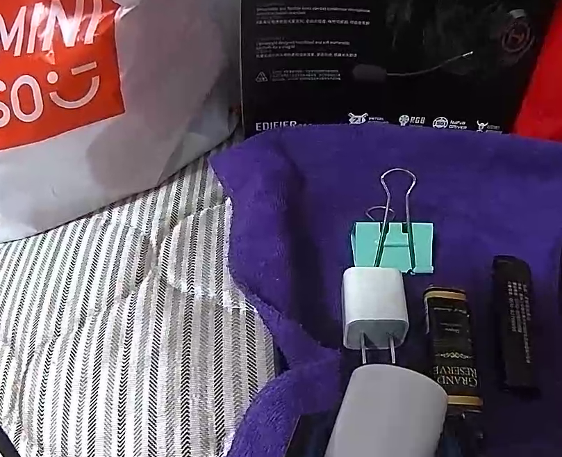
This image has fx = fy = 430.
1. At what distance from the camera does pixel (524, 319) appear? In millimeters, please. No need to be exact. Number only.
176
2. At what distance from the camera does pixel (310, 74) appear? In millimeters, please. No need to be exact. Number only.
271
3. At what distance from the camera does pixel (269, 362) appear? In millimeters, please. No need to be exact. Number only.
188
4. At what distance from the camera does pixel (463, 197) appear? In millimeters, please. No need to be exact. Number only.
254
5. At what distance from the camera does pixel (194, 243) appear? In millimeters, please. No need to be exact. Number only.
245
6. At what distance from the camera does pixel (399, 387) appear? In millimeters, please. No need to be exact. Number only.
97
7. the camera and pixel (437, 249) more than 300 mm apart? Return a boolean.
false
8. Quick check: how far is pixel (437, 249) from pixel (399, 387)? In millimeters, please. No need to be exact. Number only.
143
